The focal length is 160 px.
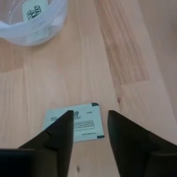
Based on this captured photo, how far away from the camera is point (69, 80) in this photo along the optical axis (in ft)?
0.544

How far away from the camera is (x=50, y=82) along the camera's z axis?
0.547ft

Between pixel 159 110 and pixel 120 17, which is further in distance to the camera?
pixel 120 17

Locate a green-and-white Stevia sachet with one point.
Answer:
(75, 122)

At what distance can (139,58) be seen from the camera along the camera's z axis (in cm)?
16.7

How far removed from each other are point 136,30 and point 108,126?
11.7 centimetres

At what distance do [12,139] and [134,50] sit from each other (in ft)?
0.513

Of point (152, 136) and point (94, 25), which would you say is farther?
point (94, 25)

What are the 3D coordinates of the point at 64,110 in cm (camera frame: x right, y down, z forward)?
(-2.5, 2.2, 15.7)

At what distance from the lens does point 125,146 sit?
7.8cm

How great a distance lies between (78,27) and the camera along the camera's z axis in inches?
7.05

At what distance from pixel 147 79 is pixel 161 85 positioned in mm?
14

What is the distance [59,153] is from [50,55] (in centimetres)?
13.3

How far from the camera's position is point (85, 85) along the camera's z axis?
164 mm

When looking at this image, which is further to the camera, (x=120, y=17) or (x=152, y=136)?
(x=120, y=17)

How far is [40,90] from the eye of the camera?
0.543 ft

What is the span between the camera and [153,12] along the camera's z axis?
6.98 inches

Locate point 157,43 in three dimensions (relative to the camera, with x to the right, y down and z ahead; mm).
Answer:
(69, -45, 169)
